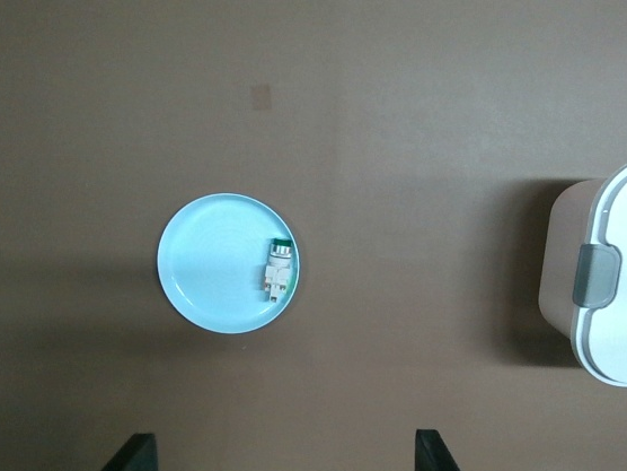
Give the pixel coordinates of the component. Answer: (276, 272)
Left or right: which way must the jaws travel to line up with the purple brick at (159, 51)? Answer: no purple brick visible
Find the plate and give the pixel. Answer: (202, 260)
